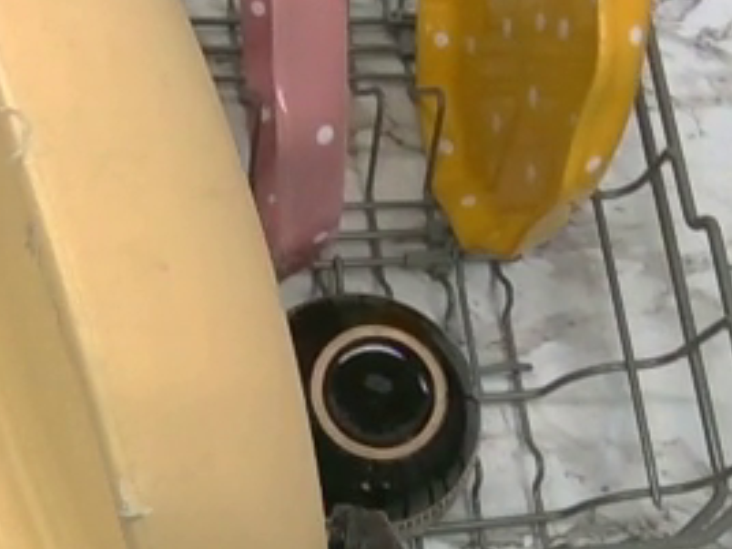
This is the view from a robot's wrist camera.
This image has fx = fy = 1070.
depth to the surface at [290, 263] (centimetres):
40.5
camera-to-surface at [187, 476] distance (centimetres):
8.5
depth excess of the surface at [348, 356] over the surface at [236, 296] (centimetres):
32.3
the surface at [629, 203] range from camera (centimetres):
55.4
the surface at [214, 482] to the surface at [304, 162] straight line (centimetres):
28.0
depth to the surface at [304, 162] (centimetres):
36.1
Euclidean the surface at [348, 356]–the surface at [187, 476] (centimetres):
33.0
